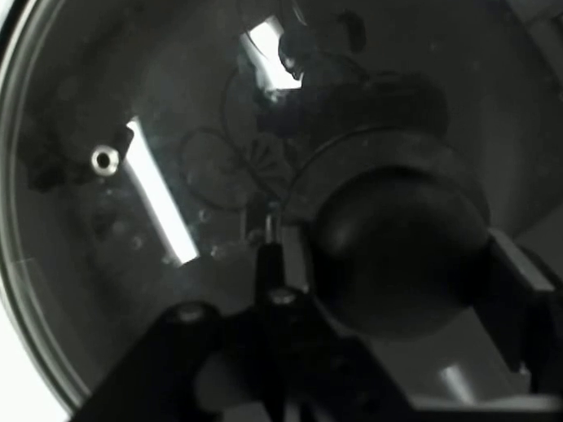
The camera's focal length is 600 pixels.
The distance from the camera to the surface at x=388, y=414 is 9 centimeters.
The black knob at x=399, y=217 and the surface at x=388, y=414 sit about 7 centimeters from each other.
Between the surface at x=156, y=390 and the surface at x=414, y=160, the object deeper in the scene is the surface at x=414, y=160.
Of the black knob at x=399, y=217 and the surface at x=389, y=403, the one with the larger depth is the black knob at x=399, y=217.
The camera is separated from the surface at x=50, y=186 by 21 centimeters.
